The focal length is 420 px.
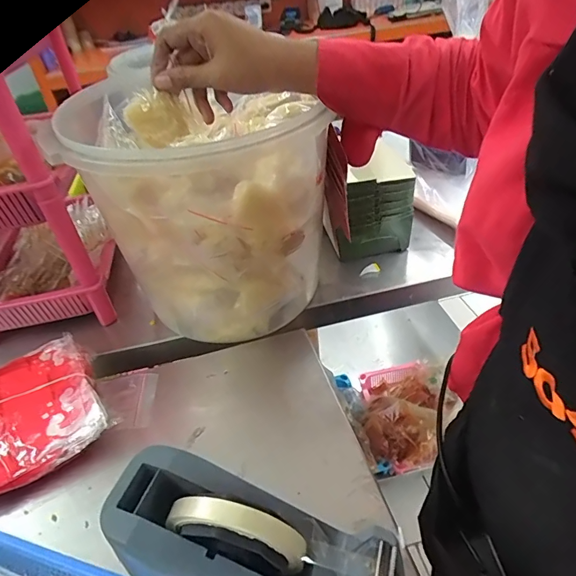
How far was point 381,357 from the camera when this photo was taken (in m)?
1.28

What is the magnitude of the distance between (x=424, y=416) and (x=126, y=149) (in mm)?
906

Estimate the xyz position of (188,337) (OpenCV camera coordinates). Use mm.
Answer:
(-127, 63, 534)

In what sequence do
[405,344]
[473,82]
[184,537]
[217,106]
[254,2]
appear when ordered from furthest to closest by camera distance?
[254,2] > [405,344] > [217,106] > [473,82] > [184,537]

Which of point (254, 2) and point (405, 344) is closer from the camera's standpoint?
point (405, 344)

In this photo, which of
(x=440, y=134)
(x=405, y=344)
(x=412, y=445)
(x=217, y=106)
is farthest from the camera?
(x=405, y=344)

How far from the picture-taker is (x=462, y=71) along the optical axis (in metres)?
0.38

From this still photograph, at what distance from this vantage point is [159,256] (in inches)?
17.17

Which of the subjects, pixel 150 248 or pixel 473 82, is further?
pixel 150 248

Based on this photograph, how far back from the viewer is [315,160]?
1.398 ft

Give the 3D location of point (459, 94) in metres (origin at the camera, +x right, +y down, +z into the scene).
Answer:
(0.158, -0.177, 0.384)

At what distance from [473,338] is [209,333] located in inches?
11.58

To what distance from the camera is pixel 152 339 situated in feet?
1.77

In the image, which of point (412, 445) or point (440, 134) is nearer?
point (440, 134)

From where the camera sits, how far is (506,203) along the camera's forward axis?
0.758ft

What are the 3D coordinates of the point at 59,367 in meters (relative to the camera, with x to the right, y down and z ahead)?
(-0.250, 0.087, 0.458)

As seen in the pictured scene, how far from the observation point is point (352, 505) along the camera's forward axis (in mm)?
359

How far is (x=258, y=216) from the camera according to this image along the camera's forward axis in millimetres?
409

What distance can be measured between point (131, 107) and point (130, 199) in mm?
81

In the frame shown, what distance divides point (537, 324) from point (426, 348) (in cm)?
111.2

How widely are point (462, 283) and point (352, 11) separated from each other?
262.1 cm

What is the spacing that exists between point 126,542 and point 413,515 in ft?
3.08

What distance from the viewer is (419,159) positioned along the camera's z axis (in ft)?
2.37
